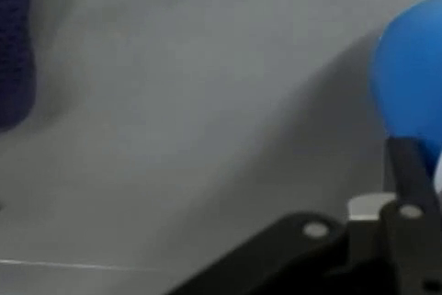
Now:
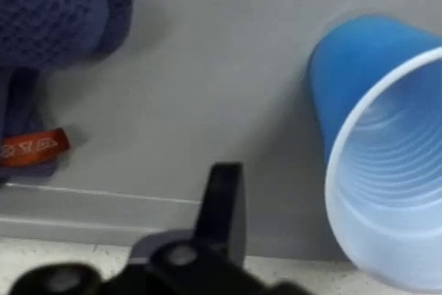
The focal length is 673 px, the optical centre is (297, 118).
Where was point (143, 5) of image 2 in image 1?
[51, 75]
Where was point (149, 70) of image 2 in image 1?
[61, 139]
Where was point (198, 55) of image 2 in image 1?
[114, 123]
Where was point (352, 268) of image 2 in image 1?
out of view
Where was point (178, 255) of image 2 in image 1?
on the gripper
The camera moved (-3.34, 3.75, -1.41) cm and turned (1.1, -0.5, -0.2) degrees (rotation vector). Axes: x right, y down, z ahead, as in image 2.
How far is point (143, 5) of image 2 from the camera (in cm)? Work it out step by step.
In image 1: (51, 75)
Lens distortion: small
Corrected for the turn = (51, 75) rotated by (-1.1, 0.5, 0.2) degrees = (58, 87)
Parallax in x = 58 − 143 = -85 px
Pixels from centre = 58 − 297 = -239 px
Depth = (focal length × move right − pixels from centre × move ahead) ÷ parallax = (673 × (-3.34) − (-239) × (-1.41)) ÷ (-85) = (-2247.82 − 336.99) ÷ (-85) = -2584.81 ÷ (-85) = 30.4 cm
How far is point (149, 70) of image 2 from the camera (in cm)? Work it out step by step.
In image 1: (61, 139)
Lens distortion: small
Corrected for the turn = (61, 139) rotated by (-1.1, 0.5, 0.2) degrees = (67, 151)
Parallax in x = 67 − 149 = -82 px
Pixels from centre = 67 − 297 = -230 px
Depth = (focal length × move right − pixels from centre × move ahead) ÷ parallax = (673 × (-3.34) − (-230) × (-1.41)) ÷ (-82) = (-2247.82 − 324.3) ÷ (-82) = -2572.12 ÷ (-82) = 31.4 cm
